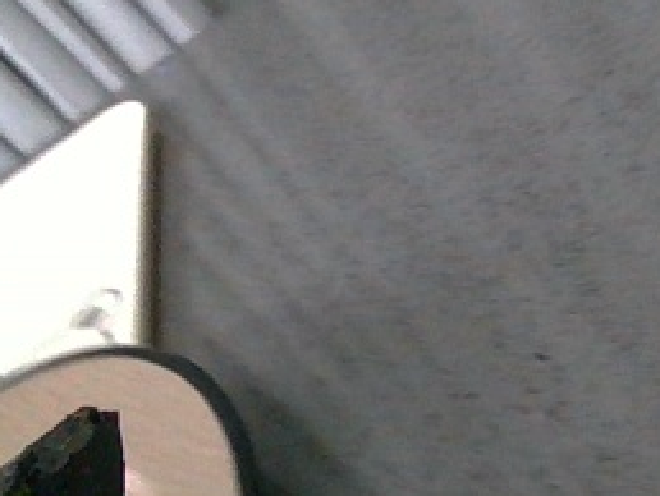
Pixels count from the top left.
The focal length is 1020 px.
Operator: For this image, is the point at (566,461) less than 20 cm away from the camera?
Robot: Nope
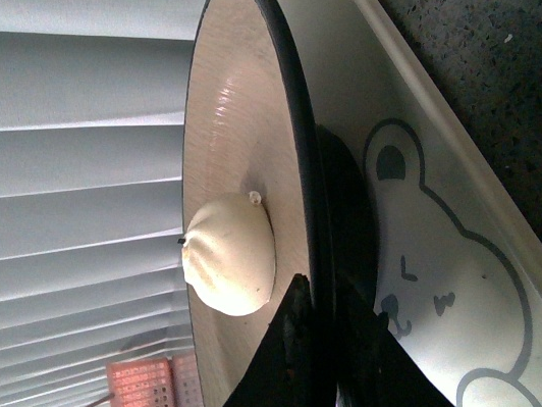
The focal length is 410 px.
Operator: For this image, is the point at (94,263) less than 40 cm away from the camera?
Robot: Nope
